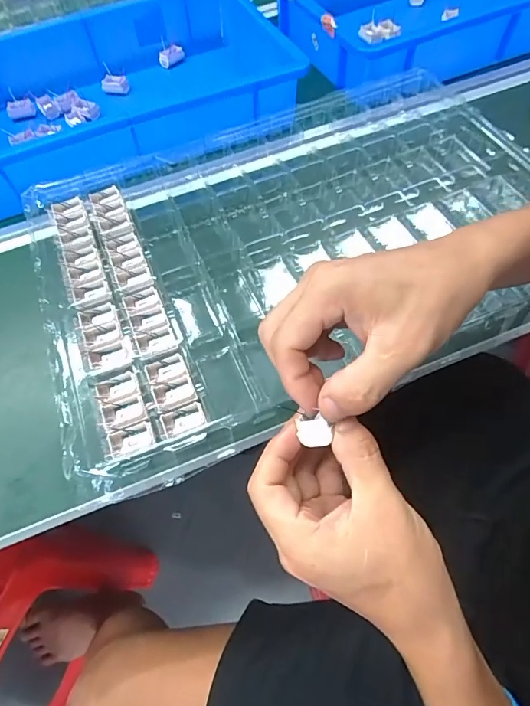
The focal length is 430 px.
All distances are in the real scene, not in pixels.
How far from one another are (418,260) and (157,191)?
0.364 metres

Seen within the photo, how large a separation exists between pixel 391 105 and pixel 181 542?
92.6 cm

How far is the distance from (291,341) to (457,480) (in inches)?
12.22

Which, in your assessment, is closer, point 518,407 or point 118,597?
point 518,407

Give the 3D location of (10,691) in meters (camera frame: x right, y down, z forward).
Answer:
(-0.488, 0.647, 0.781)

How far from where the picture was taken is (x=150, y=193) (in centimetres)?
49.3

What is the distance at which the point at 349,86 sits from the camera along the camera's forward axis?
559 mm

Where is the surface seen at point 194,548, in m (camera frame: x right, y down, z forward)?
(-0.167, 0.453, 0.976)

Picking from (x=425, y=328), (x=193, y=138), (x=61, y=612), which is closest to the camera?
(x=425, y=328)

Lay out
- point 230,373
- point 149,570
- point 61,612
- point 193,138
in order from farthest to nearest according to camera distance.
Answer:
point 149,570
point 61,612
point 193,138
point 230,373

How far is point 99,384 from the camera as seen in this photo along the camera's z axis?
34.5 centimetres

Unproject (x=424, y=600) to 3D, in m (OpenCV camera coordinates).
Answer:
(0.079, 0.124, 0.217)

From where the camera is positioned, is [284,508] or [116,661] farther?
[116,661]

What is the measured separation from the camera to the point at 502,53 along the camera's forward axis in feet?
1.958

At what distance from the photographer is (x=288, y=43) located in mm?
524

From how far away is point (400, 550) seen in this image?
21.7 cm

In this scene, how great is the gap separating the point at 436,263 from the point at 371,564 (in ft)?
0.509

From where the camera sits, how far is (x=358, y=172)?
498mm

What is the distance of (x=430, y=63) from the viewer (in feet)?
1.806

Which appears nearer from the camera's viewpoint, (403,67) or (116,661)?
(116,661)

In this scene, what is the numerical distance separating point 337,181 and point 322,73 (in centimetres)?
24.6

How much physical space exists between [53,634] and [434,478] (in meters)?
0.701

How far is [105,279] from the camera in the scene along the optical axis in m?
0.404
